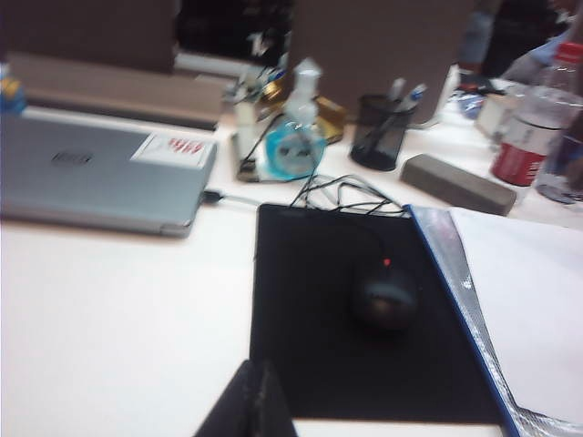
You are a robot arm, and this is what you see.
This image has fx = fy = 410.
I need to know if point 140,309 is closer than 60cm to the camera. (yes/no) Yes.
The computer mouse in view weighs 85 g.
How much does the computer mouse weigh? 85 g
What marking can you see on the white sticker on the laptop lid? Red printed characters
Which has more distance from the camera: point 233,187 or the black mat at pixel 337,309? Point 233,187.
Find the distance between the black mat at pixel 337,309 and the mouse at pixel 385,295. 4.7cm.
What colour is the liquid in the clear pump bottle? The liquid is light blue.
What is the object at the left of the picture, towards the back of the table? It is a closed laptop.
